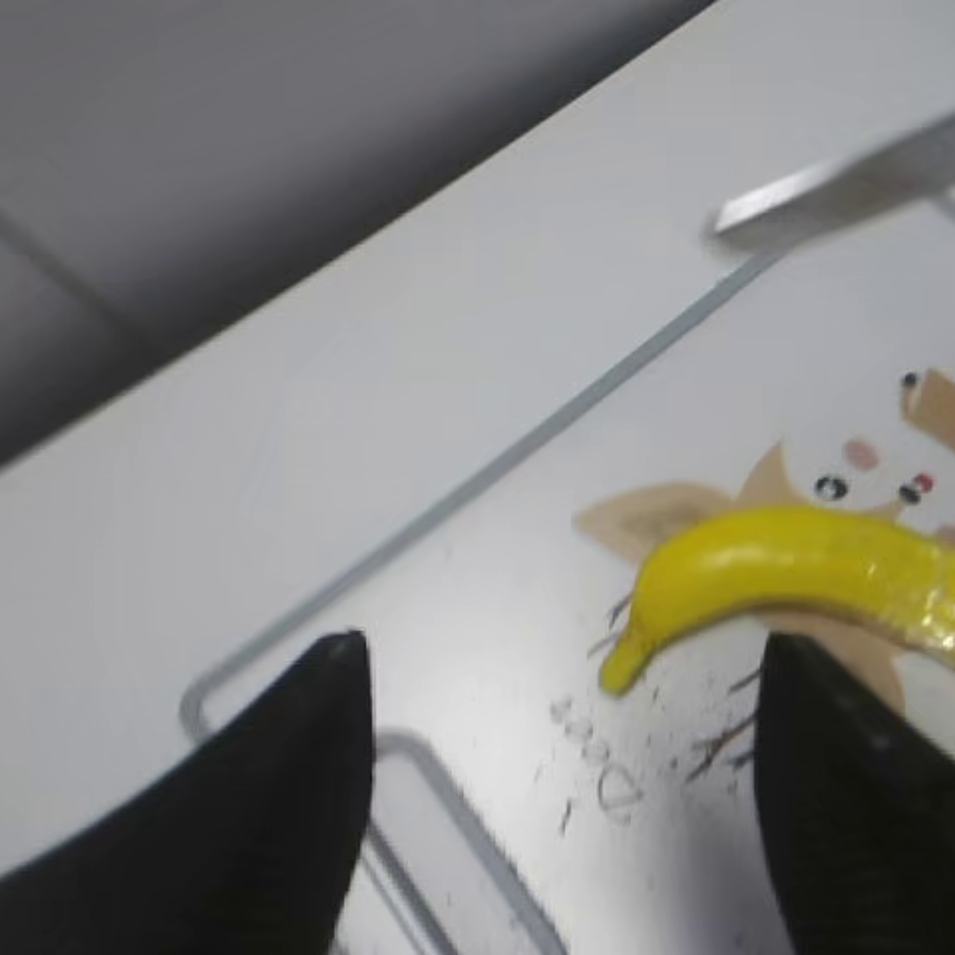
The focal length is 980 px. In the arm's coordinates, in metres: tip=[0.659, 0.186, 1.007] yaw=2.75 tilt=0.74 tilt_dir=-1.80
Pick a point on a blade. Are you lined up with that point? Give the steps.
Blade: at (938, 150)
Going straight down, the gripper lands at: (642, 777)
Gap right in the image ≈ 0.131 m
Gap up in the image ≈ 0.256 m
Image right, in the arm's axes = (cos(yaw), sin(yaw)) = (cos(2.75), sin(2.75)) = (-0.924, 0.382)
Image up, in the arm's axes = (-sin(yaw), cos(yaw)) = (-0.382, -0.924)
Move = gap right × image right + gap up × image up = 0.131 × (-0.924, 0.382) + 0.256 × (-0.382, -0.924) = (-0.219, -0.187) m
Goal = tip + move = (0.659, 0.186) + (-0.219, -0.187) = (0.440, -0.001) m
Distance to move = √((-0.219)² + (-0.187)²) = 0.288 m
Lined up (within 0.02 m)? 0.288 ≥ 0.02, so no
